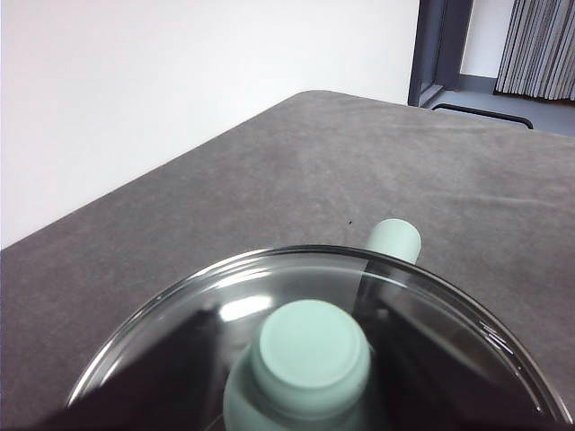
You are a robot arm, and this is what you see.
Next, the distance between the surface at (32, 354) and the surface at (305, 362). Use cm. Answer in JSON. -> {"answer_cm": 31.7}
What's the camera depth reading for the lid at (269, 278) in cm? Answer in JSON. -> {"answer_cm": 18.1}
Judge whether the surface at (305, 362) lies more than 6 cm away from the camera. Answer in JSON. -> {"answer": true}
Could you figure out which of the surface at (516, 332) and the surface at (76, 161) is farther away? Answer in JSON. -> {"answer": "surface at (76, 161)"}
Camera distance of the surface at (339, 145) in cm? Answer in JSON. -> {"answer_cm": 60.8}
